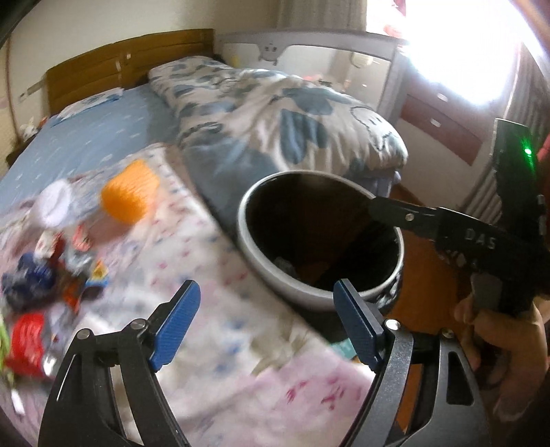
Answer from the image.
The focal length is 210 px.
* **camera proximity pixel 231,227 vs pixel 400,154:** pixel 231,227
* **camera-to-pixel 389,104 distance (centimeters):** 60.1
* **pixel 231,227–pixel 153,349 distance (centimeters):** 25.5
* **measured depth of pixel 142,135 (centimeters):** 61.9
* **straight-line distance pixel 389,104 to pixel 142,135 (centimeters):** 91.9
